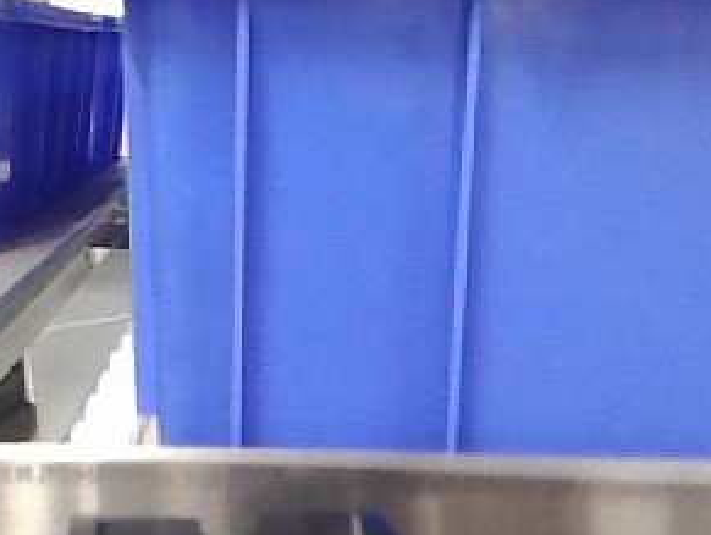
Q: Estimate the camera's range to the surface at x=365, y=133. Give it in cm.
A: 35.5 cm
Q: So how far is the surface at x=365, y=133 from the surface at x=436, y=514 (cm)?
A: 11.3 cm
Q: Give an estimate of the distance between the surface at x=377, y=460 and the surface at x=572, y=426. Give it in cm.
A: 6.2 cm
